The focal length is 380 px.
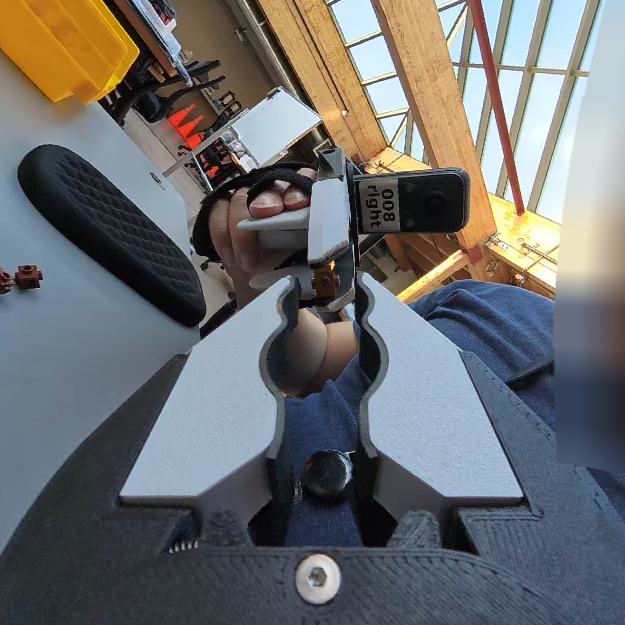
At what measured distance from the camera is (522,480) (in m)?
0.064

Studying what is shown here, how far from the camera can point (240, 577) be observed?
2.00 inches

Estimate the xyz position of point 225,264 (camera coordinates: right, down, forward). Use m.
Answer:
(-0.063, -0.036, 0.290)

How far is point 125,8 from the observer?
1334mm

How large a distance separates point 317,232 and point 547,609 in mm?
139

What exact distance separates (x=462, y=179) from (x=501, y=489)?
241mm

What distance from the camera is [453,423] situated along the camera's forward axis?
0.075 meters

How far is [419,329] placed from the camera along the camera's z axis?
102mm

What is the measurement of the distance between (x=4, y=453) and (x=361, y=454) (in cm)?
14.5

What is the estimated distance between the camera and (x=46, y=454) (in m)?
0.162

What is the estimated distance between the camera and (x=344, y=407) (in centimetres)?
29.2

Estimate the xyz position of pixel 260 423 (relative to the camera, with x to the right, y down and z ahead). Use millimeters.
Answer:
(-10, 22, 78)

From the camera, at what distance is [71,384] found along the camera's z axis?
197mm

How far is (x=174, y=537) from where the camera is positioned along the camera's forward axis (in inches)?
2.40

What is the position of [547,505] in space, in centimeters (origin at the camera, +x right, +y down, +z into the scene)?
(3.8, 3.1, 6.0)
